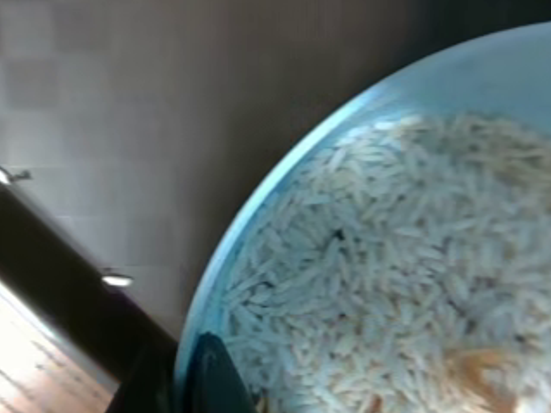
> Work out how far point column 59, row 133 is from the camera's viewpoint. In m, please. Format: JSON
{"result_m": 0.122}
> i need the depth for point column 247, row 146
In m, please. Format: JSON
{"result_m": 0.128}
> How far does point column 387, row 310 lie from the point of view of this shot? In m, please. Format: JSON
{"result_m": 0.121}
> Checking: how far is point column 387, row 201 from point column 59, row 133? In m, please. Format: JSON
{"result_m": 0.073}
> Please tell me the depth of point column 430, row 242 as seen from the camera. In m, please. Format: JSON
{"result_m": 0.119}
